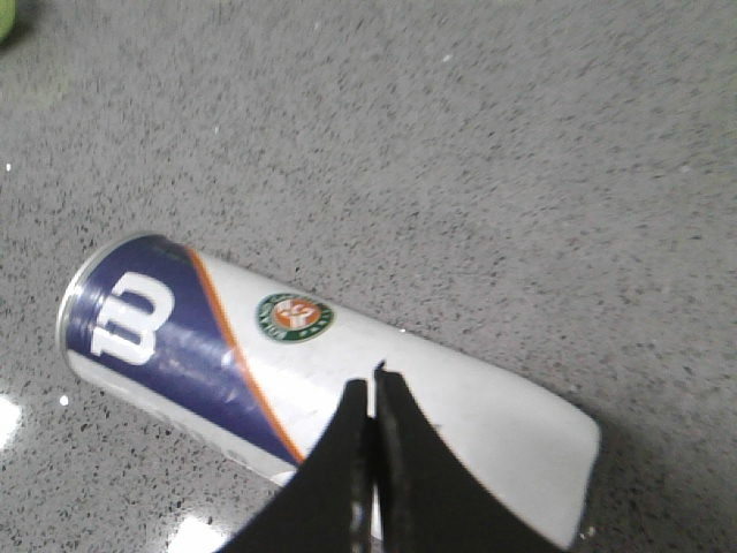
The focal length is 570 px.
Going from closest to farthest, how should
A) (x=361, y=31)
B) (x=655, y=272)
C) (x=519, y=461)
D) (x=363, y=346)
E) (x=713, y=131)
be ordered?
(x=519, y=461)
(x=363, y=346)
(x=655, y=272)
(x=713, y=131)
(x=361, y=31)

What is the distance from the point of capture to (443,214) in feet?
1.009

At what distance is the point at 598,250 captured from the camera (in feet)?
0.929

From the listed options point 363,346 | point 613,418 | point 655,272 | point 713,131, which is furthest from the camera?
point 713,131

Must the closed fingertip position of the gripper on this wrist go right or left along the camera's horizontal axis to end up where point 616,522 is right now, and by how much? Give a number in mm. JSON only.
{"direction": "right", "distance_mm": 98}

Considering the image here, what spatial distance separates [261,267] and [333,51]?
0.530 feet

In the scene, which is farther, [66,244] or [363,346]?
[66,244]

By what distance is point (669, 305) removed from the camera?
0.869 ft

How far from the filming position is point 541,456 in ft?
0.596

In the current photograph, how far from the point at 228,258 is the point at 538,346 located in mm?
171

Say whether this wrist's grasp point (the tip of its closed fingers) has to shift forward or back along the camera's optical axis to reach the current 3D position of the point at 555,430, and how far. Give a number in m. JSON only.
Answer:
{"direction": "forward", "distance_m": 0.072}

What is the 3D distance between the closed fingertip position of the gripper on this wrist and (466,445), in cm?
7.9

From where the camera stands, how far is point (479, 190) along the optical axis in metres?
0.311

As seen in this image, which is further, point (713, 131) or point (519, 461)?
point (713, 131)

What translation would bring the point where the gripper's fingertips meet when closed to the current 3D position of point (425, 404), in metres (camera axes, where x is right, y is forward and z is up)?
(0.018, 0.079, -0.017)

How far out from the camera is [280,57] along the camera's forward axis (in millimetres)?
384

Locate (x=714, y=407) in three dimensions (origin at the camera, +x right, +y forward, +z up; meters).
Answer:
(0.148, 0.243, -0.061)

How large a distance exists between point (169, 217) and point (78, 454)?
0.448 ft

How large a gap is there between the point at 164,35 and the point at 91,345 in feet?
0.875

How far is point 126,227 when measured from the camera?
34.1cm

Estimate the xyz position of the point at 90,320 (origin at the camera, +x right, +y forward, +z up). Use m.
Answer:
(-0.114, 0.238, -0.024)

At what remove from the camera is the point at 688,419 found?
0.242m

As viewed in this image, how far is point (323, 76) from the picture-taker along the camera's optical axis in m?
0.369

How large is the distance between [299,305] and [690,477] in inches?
6.83

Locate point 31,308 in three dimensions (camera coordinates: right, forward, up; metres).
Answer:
(-0.190, 0.326, -0.026)

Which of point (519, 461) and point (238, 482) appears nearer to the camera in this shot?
point (519, 461)

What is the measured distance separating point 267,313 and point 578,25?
0.876 ft
